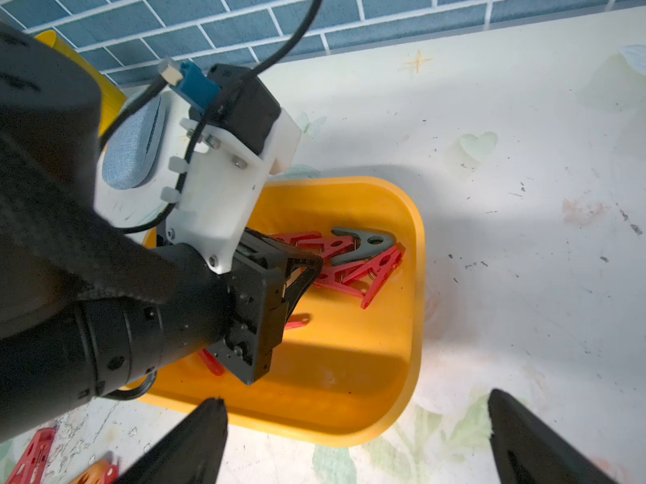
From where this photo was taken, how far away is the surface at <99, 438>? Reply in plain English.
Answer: The surface at <99, 438> sits 11.1 inches from the camera.
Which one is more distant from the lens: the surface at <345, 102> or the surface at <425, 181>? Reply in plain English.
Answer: Of the surface at <345, 102> and the surface at <425, 181>, the one with the larger depth is the surface at <345, 102>.
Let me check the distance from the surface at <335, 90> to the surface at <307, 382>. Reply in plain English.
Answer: Measured point to point, the surface at <335, 90> and the surface at <307, 382> are 12.6 inches apart.
